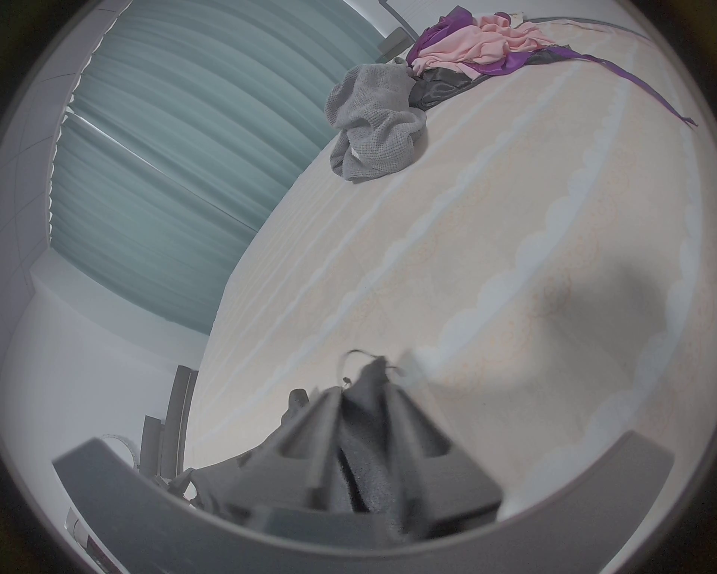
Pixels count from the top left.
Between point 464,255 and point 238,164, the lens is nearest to point 464,255.
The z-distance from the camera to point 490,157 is 116 mm.
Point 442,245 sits 119 mm from the camera.
